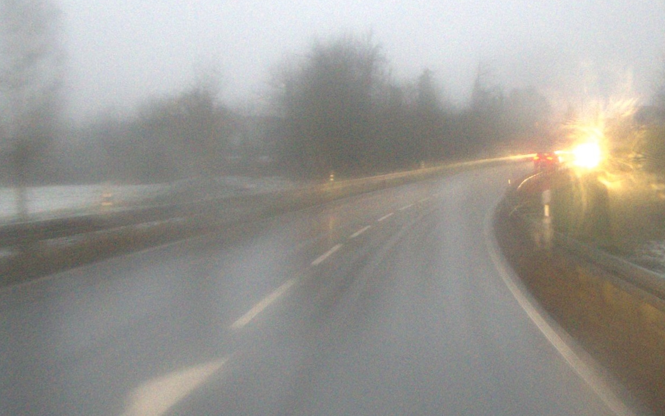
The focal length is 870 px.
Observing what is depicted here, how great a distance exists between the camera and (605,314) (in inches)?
402

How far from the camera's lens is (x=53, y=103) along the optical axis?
22.2 metres

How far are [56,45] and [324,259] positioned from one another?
10.4m

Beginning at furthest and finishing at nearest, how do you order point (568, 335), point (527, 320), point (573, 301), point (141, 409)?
1. point (573, 301)
2. point (527, 320)
3. point (568, 335)
4. point (141, 409)

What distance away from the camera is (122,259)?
1539 centimetres

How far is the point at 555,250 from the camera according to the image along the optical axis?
1466 centimetres

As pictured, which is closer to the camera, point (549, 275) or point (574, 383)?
point (574, 383)

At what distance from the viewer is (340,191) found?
133 feet

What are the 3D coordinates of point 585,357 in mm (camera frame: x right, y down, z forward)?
(2259, 1274, 7606)

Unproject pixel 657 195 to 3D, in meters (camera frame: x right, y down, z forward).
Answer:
(10.54, -0.36, 27.44)

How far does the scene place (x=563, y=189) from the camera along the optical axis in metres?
14.6

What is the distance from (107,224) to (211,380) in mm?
10632

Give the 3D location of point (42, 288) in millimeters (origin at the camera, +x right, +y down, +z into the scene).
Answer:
(-3957, 1036, 12206)

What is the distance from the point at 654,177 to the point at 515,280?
18.5 metres

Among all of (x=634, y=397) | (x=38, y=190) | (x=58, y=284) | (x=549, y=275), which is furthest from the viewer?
(x=38, y=190)

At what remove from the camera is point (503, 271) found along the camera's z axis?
14672 millimetres

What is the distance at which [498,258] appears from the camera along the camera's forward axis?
54.9 feet

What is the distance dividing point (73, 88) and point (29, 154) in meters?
1.88

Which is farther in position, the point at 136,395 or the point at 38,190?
the point at 38,190

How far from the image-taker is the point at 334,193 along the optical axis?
40.6 m

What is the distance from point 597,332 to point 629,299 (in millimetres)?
2601

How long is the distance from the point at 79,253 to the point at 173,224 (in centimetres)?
610
